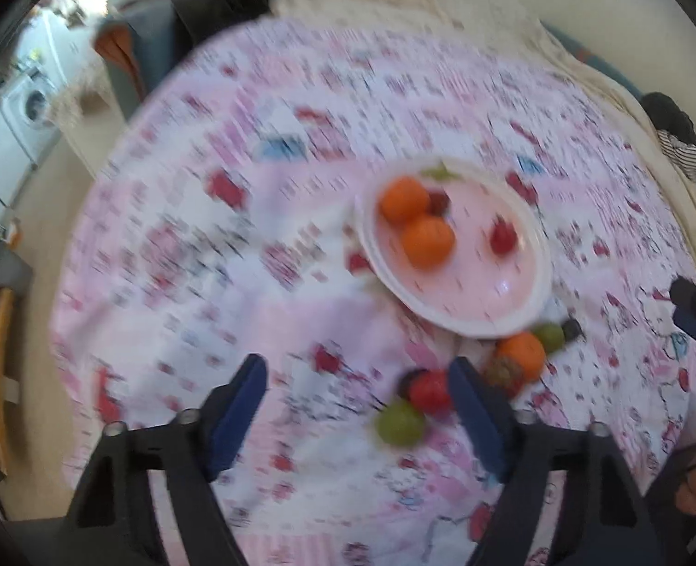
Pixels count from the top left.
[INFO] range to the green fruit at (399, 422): 16 centimeters.
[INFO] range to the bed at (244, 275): 21 centimeters.
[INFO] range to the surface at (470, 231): 27 centimeters.
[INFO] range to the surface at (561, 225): 27 centimeters.
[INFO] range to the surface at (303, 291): 21 centimeters.
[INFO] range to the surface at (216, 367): 17 centimeters.
